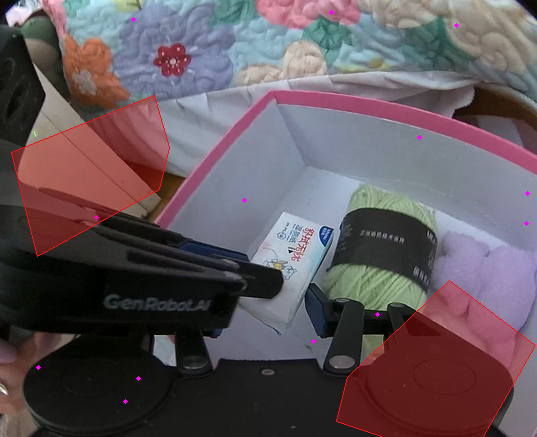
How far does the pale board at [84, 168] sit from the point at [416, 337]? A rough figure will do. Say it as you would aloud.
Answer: Thirty-nine centimetres.
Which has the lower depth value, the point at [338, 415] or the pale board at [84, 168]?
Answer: The point at [338, 415].
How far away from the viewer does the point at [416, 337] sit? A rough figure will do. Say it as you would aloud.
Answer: Six centimetres.
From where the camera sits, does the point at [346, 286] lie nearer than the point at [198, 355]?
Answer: No.
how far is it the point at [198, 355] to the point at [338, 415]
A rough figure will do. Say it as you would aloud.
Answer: Four centimetres.
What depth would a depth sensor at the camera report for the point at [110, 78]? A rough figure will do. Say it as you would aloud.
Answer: Twenty-five centimetres.
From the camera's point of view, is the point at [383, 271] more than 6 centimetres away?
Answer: Yes.
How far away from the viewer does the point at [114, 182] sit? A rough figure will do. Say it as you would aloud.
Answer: Thirty-two centimetres.
